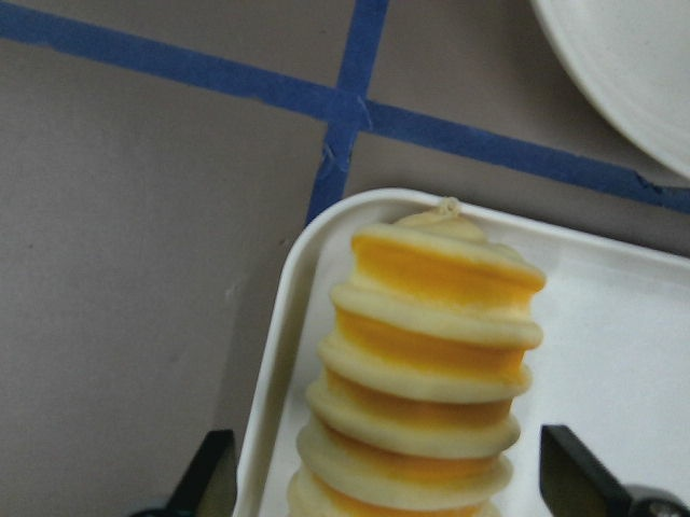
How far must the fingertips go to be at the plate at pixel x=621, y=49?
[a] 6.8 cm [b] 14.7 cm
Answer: b
